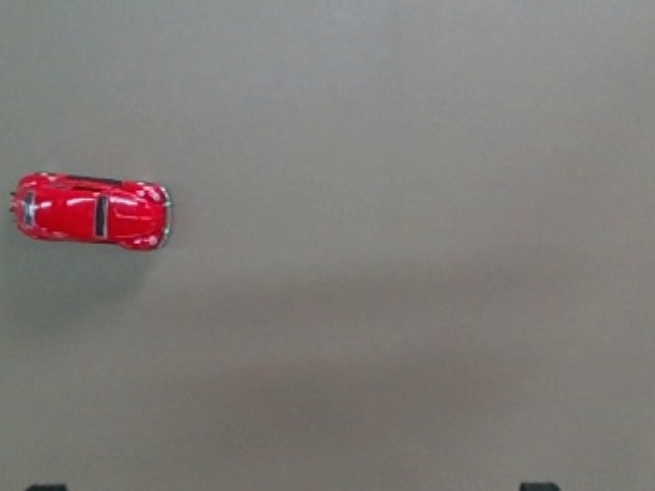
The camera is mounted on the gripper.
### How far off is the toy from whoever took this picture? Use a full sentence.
The toy lies at roughly 51.2 cm from the camera.

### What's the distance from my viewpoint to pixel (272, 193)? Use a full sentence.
Pixel (272, 193) sits 55.3 cm from the camera.

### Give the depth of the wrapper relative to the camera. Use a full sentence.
I can't answer that: there isn't a wrapper in the photo.

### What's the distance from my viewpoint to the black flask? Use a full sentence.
I don't see any black flask in this image.

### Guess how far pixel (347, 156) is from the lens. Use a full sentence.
The camera is separated from pixel (347, 156) by 54.6 cm.

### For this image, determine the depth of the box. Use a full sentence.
I can't tell, because I don't see any box.

